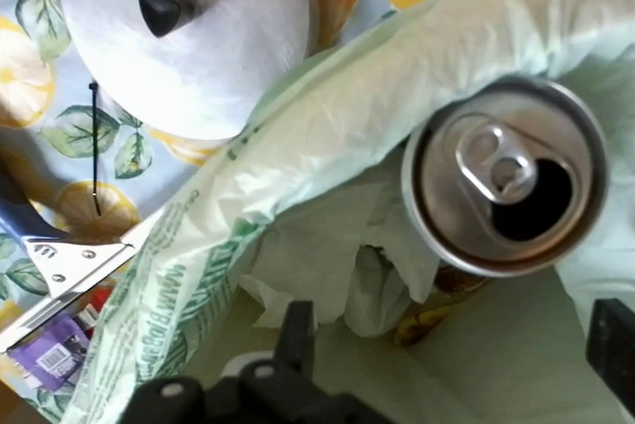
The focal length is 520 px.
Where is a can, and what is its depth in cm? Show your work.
Location: (506, 158)
Opposite edges: (416, 227), (601, 133)
Apparent size = √((601 - 416)² + (227 - 133)²) = 208 px
Actual size ≈ 5.4 cm
Depth = focal length × actual size / apparent size = 520 × 5.4 / 208 = 13.5 cm
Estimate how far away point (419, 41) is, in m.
0.130
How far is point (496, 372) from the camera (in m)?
0.265
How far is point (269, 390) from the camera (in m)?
0.107
